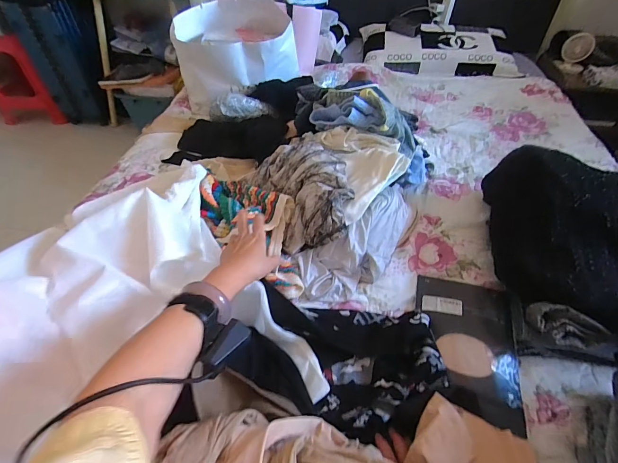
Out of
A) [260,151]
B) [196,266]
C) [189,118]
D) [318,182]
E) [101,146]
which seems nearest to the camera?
[196,266]

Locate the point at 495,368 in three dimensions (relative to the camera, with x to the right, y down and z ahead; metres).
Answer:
(0.303, 0.223, 0.542)

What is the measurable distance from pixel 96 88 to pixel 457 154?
1.743 metres

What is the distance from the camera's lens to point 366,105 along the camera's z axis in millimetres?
712

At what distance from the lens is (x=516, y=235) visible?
2.097ft

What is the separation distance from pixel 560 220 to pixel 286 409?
1.879ft

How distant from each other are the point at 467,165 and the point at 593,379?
1.961 feet

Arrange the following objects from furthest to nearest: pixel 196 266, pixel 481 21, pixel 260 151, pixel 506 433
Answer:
pixel 481 21 → pixel 260 151 → pixel 196 266 → pixel 506 433

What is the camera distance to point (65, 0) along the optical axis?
1.475m

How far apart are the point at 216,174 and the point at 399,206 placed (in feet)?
1.465

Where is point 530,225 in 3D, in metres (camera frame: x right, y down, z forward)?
(0.416, -0.012, 0.628)

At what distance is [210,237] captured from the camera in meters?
0.643

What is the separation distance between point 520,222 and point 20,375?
806mm

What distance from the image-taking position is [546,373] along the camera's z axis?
22.08 inches

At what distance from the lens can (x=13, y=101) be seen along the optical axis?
1708mm

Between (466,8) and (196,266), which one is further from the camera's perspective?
(466,8)

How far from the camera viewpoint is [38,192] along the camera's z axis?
1.790 meters

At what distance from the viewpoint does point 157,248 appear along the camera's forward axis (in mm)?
535

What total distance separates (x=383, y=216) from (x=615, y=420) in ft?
1.533

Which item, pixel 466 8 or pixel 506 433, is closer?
pixel 506 433

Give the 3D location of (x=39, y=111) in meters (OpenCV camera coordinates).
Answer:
(-1.413, -0.632, 1.756)

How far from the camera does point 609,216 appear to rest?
1.946 ft
